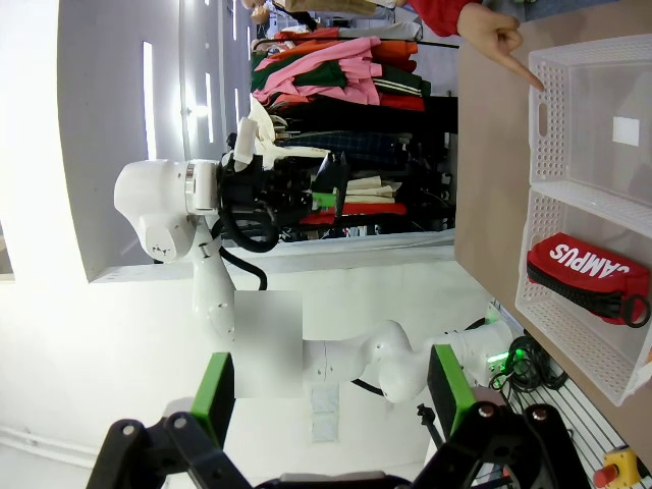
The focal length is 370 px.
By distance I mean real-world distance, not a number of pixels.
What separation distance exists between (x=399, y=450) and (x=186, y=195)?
2.202 meters

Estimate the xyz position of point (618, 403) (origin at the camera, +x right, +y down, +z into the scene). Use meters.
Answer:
(0.355, 0.187, 0.318)

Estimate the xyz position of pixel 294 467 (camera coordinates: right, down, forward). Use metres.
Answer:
(-0.203, 1.377, 2.061)

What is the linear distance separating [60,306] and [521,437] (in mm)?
2293

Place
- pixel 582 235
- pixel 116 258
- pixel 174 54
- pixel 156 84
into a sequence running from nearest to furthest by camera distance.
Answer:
pixel 582 235
pixel 116 258
pixel 156 84
pixel 174 54

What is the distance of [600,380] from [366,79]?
1.571 meters

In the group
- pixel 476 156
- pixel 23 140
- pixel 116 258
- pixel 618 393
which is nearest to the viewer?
pixel 618 393

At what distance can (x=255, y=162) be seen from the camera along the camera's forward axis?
52.5 cm

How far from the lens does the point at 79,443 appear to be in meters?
2.084

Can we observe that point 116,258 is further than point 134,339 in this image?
Yes

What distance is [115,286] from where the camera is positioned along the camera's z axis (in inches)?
67.30

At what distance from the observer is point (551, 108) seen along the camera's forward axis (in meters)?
0.468

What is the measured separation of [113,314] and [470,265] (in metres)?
1.774

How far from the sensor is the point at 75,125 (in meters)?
1.580

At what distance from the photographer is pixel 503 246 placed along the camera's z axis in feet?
2.430

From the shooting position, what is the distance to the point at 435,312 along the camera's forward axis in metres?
2.119

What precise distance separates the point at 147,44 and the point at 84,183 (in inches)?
60.43

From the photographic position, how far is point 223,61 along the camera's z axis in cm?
501.6

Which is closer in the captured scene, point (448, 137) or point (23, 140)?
point (23, 140)

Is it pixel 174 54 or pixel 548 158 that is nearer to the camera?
pixel 548 158

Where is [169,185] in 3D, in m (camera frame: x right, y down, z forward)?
(-0.231, -0.094, 0.504)

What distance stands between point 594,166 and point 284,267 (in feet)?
5.251

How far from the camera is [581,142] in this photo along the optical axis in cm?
45.5
